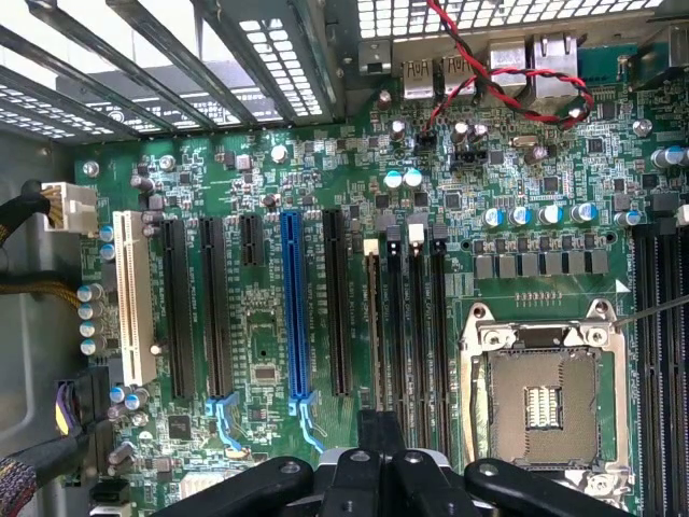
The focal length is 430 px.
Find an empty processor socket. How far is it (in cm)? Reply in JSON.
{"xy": [544, 404], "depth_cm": 20.2}
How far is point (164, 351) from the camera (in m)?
0.214
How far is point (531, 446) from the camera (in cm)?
20.2
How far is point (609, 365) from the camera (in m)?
0.198
